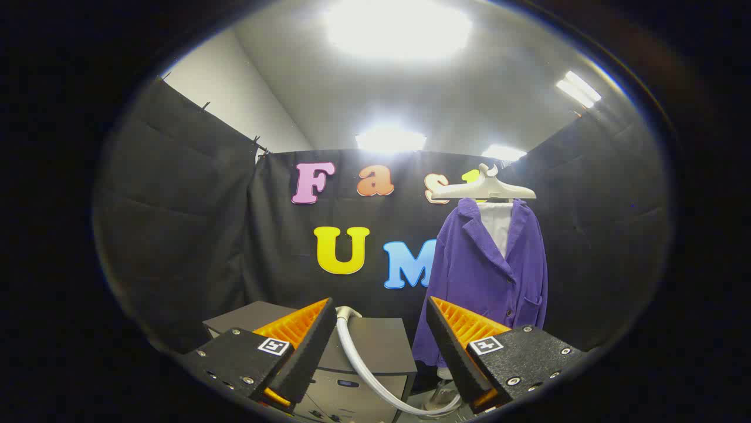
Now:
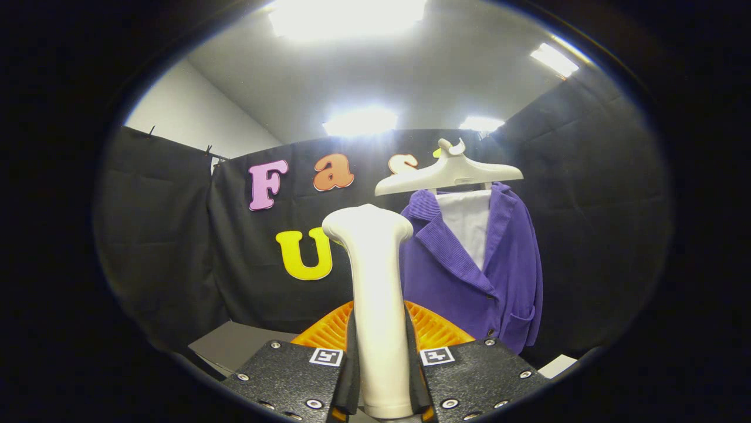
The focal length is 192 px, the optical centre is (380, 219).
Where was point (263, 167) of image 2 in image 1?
[311, 166]
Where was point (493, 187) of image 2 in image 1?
[514, 201]
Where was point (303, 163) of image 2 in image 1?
[349, 168]
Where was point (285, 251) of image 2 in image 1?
[321, 245]
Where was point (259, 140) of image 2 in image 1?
[297, 142]
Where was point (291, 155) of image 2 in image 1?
[338, 160]
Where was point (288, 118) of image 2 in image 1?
[325, 126]
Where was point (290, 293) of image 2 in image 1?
[316, 284]
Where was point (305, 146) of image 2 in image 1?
[352, 154]
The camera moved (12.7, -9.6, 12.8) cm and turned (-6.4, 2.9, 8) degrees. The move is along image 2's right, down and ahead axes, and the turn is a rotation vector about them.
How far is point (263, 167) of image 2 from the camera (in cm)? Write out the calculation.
Match in image 1: (311, 166)
Lens distortion: too large to triangulate
Estimated depth ~ 96.0 cm
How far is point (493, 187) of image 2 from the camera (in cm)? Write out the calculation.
Match in image 1: (514, 201)
Lens distortion: too large to triangulate
Estimated depth ~ 39.0 cm
